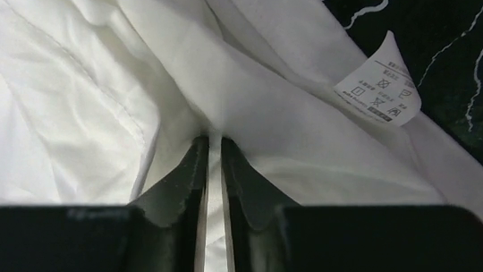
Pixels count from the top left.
In this image, the cloth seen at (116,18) sits on the gripper's left.
The horizontal offset in the image from the tool tip to the care label is 5.4 cm to the right.
